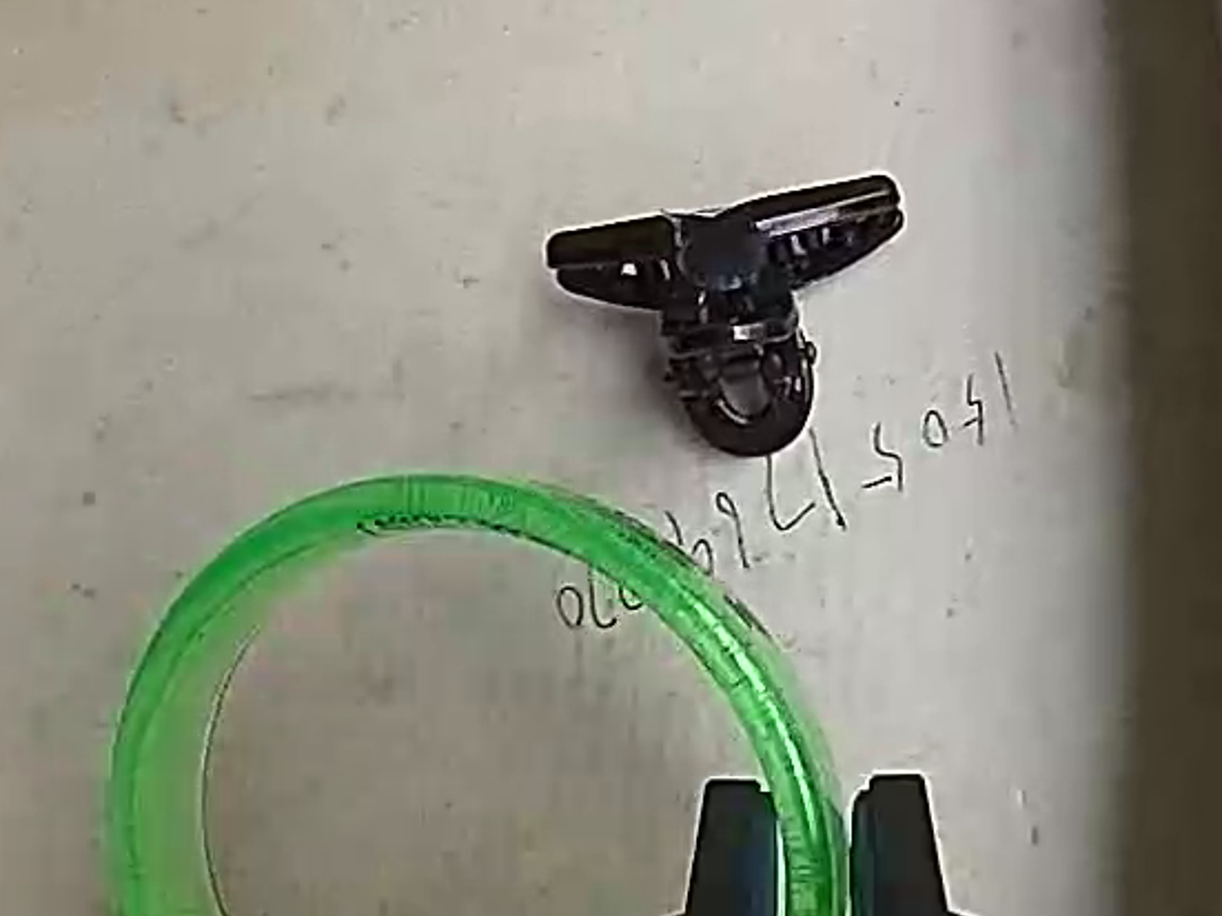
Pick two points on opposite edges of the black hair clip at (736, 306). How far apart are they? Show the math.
Actual span ~ 3.0 cm
Edge pixels: (720, 211), (763, 454)
Apparent span = sqrt((763 - 720)**2 + (454 - 211)**2) = 247 px
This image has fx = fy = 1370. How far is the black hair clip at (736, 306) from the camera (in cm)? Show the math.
Depth = focal length * actual span / apparent span = 1370 * 3.0 / 247 = 16.6 cm
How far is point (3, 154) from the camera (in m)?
0.222
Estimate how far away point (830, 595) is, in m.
0.165
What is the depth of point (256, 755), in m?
0.181
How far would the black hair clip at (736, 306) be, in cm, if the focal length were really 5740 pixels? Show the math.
Depth = focal length * actual span / apparent span = 5740 * 3.0 / 247 = 69.7 cm
